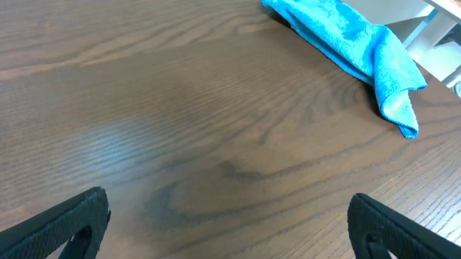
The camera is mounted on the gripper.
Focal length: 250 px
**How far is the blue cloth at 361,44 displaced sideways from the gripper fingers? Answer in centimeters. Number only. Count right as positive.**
19.8

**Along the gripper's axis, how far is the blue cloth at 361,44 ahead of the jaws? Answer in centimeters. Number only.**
31.1

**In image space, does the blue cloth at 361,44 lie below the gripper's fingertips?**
no

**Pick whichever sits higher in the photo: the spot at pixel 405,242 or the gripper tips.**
the gripper tips

